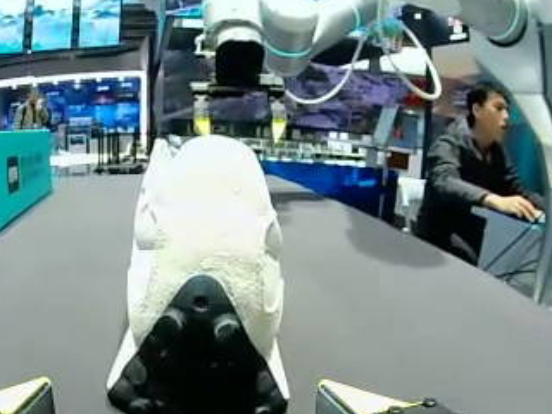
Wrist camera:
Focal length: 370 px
The estimated depth of pixel (102,183) from the camera is 83 centimeters.
The estimated depth of pixel (150,401) from the camera is 14 centimeters.
The estimated depth of pixel (485,332) from the camera is 26 centimeters.
The estimated depth of pixel (463,47) from the camera is 386 centimeters.
The estimated depth of pixel (16,395) from the camera is 7 centimeters.
The estimated depth of pixel (12,287) from the camera is 25 centimeters.
The camera is separated from pixel (459,370) by 21 centimeters.
Between pixel (150,401) and pixel (485,332), the distance is 26 centimeters.
